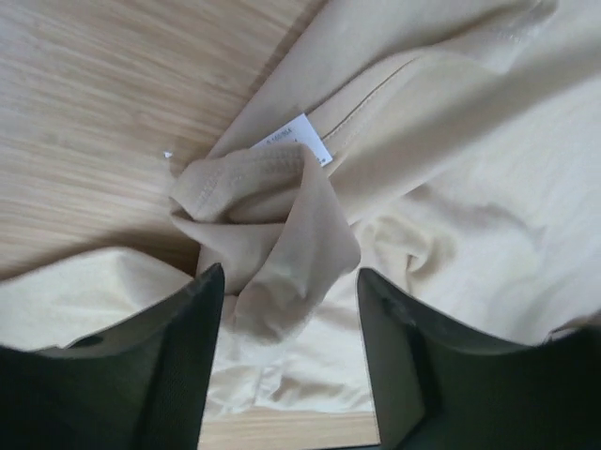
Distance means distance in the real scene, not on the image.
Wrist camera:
A straight line from the spot at (x=427, y=91) to the spot at (x=507, y=188) would be 11 centimeters long.
Of the spot at (x=507, y=188) and the spot at (x=345, y=228), nearest the camera position is the spot at (x=345, y=228).
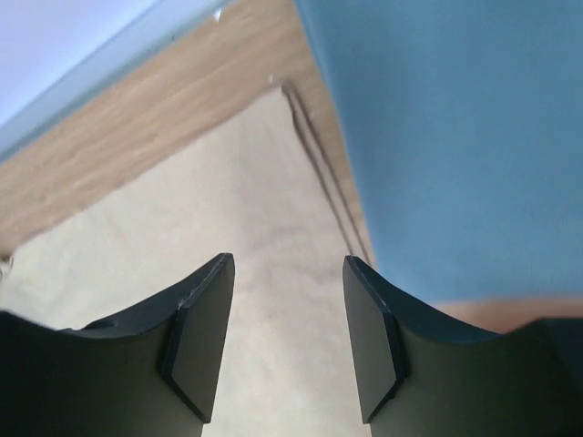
A straight line from the spot at (x=222, y=160) to the spot at (x=562, y=303) would be 22 centimeters long.
Of the spot at (x=222, y=160) and the spot at (x=455, y=150), nearest the camera position is the spot at (x=455, y=150).
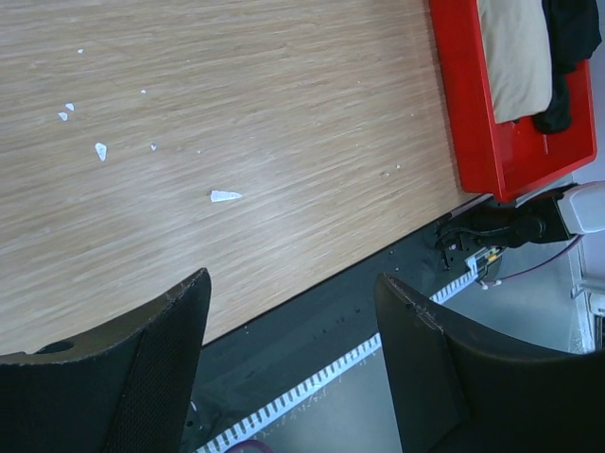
A straight line from the spot at (x=320, y=121) to the spot at (x=561, y=307) would be 66 centimeters long.
Of the spot at (x=273, y=162) and the spot at (x=25, y=16), nearest the camera position is the spot at (x=25, y=16).
